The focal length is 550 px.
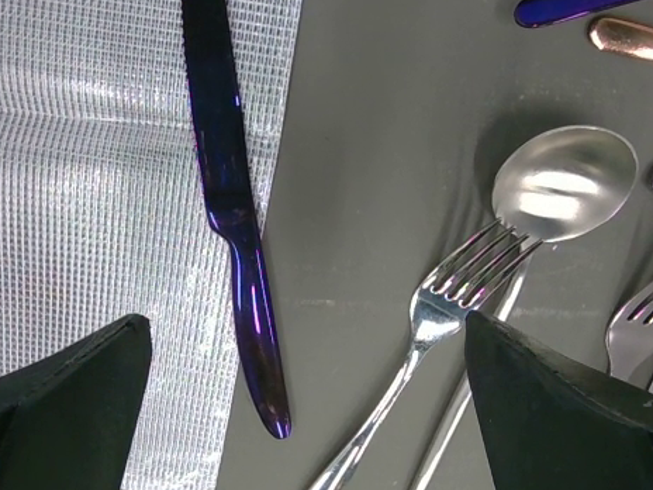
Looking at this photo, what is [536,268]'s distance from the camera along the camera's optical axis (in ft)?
0.748

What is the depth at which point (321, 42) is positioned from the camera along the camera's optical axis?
0.199 metres

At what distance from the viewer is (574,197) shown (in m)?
0.200

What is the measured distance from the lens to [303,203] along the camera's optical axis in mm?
218

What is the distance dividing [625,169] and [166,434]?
0.219 meters

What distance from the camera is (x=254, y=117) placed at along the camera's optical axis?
0.206 meters

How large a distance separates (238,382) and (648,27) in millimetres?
210

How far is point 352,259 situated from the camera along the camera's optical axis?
22.6 centimetres

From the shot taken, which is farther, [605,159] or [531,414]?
[605,159]

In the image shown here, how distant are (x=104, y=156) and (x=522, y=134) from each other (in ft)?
0.525

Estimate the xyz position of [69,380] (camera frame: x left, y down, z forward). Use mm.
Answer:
(47, 25, 98)

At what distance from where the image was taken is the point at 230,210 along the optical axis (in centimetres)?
21.2

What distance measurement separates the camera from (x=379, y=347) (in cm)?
23.8

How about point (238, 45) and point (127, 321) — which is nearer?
point (127, 321)

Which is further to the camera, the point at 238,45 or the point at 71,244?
the point at 71,244

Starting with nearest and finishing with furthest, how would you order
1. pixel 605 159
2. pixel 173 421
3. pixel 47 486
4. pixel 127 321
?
1. pixel 47 486
2. pixel 127 321
3. pixel 605 159
4. pixel 173 421

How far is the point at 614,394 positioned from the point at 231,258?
157mm

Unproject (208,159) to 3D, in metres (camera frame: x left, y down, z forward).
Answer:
(0.045, -0.032, 0.207)

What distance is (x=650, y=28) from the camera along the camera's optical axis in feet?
0.652

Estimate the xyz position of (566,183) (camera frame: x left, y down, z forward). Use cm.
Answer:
(-8.4, -2.2, 19.7)

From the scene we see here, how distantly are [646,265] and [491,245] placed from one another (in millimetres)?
67

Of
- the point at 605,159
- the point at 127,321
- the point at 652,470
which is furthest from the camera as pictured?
the point at 605,159

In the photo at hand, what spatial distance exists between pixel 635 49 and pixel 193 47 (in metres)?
0.158
